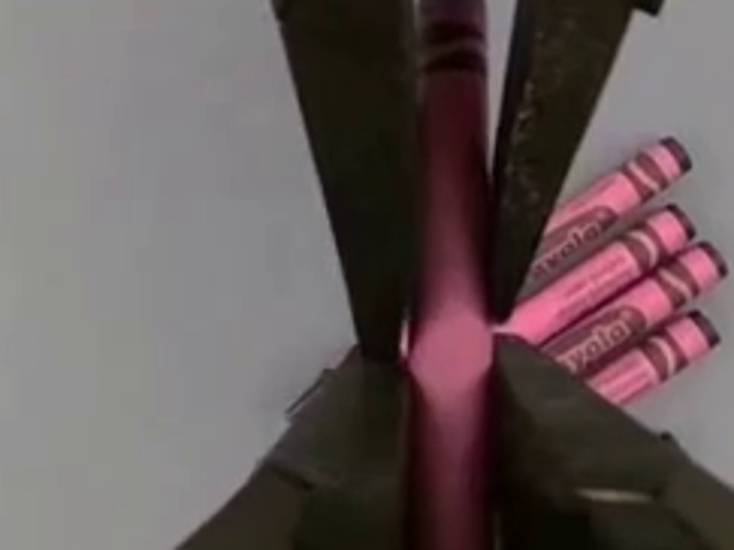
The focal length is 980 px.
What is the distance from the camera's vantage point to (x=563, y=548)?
7.6cm

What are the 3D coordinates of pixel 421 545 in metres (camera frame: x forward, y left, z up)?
(0.088, -0.005, -0.024)

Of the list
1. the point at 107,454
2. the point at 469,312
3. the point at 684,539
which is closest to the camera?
the point at 684,539

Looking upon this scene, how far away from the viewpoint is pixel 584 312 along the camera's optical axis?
191mm

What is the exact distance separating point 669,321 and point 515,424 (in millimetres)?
114

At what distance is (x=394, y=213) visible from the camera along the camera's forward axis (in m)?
0.093

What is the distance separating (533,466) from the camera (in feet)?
0.268

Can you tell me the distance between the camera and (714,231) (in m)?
0.196

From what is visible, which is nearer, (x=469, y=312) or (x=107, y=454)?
(x=469, y=312)

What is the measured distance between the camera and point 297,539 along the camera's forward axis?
6.4 cm

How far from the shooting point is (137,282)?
19.7cm

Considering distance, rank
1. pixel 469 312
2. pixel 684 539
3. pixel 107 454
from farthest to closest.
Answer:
pixel 107 454 → pixel 469 312 → pixel 684 539

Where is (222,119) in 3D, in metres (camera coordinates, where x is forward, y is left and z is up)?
(0.198, 0.029, 0.032)

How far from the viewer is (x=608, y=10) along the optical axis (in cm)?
8.5

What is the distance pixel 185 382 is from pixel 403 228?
113 mm

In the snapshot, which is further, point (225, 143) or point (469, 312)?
point (225, 143)

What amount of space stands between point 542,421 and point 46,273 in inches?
5.48

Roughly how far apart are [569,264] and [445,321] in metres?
0.103

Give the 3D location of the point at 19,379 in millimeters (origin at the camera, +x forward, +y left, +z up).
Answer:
(197, 70, -21)

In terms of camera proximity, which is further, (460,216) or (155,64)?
(155,64)

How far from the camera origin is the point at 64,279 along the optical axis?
0.649ft

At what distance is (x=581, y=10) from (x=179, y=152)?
127 millimetres

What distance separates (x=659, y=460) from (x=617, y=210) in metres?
0.122
